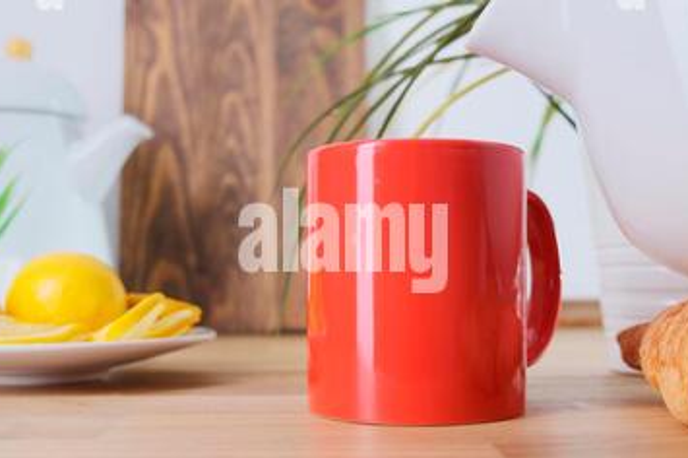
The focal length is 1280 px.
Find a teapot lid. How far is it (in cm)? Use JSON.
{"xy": [20, 90], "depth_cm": 80.0}
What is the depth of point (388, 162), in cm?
47.0
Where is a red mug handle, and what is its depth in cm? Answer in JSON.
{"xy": [541, 278], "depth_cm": 52.2}
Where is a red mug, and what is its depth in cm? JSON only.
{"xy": [450, 305], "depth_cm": 46.7}
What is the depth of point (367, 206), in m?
0.472
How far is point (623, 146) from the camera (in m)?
0.478
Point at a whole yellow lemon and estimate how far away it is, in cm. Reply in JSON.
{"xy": [66, 292], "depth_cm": 58.5}
